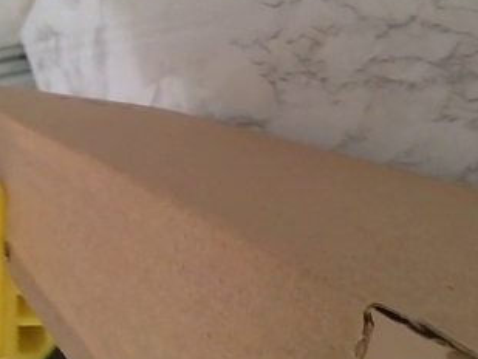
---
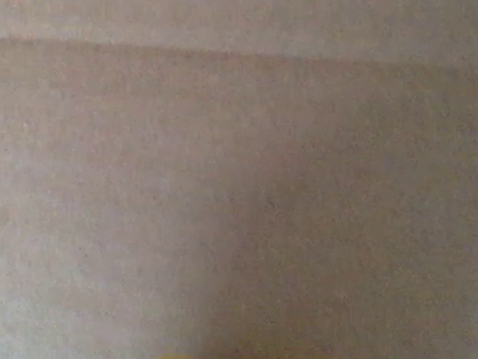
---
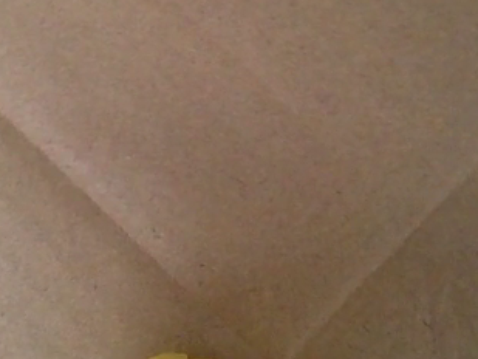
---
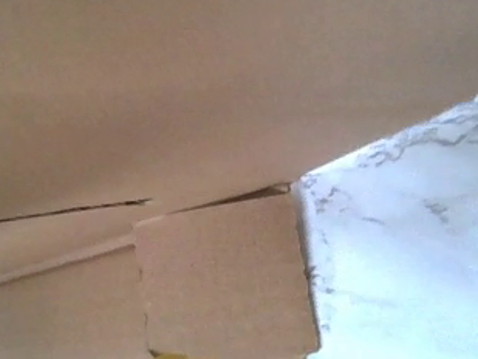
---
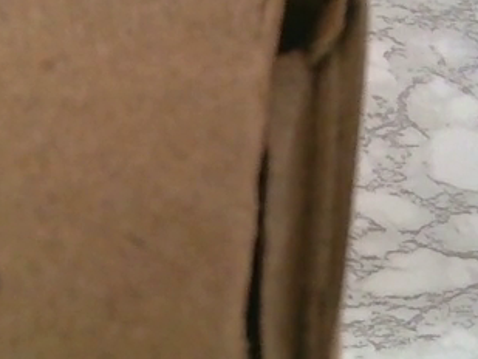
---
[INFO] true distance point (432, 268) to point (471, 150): 4.4 centimeters
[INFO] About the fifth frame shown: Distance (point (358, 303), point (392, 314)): 1.1 centimeters
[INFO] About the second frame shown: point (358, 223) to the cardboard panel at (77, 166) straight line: 5.0 centimeters
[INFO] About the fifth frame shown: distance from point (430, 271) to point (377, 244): 1.9 centimeters
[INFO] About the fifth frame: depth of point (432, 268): 20.0 centimeters
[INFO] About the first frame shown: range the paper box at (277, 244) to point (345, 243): 1.8 centimeters
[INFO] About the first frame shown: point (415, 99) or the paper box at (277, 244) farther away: Point (415, 99)
